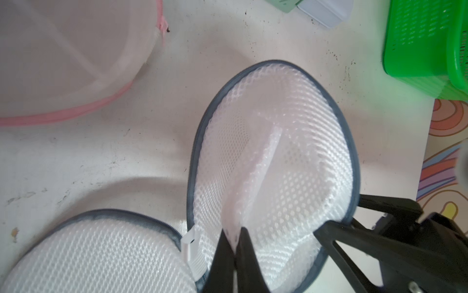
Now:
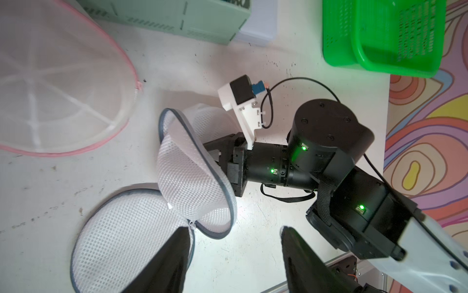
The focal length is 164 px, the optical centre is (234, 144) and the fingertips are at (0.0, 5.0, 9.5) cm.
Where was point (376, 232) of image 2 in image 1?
out of view
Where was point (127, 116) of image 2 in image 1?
[134, 73]
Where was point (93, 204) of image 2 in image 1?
[42, 223]
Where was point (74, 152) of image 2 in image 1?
[15, 121]
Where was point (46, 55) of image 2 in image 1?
out of view
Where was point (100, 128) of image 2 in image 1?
[75, 82]
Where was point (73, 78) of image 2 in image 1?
out of view
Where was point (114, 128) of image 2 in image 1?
[105, 87]
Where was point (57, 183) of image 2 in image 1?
out of view
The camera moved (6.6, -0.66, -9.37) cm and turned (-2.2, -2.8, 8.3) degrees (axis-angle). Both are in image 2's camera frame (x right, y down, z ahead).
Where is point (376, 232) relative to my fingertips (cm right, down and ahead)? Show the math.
Match in image 1: out of view, so can't triangulate
Estimated depth ≈ 16.4 cm
Right of the camera ≈ 14.2 cm
Down from the camera ≈ 8.3 cm
Offset = (right, down, depth) - fingertips = (14.2, 8.3, 16.4) - (0.0, 5.0, 9.5) = (14.2, 3.3, 6.9) cm
Would the fingertips close on that exact spot? no
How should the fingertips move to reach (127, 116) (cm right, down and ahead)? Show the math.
Match in image 1: (134, 73)
Lens distortion: small
Without the rotation = (134, 73) rotated by (2.2, 2.8, -8.3) degrees = (134, 82)
Parallax in y = 82 - 116 = -34 px
Pixels from centre = 82 - 144 = -62 px
Depth = (focal length * move down - pixels from centre * move ahead) / parallax = (164 * (-0.66) - (-62) * (-9.37)) / (-34) = (-108.24 - 580.94) / (-34) = -689.18 / (-34) = 20.3 cm
Right of the camera ≈ -13.3 cm
Down from the camera ≈ -3.2 cm
Offset = (right, down, depth) - fingertips = (-13.3, -3.2, 20.3) - (0.0, 5.0, 9.5) = (-13.3, -8.2, 10.8) cm
Would the fingertips close on that exact spot? no
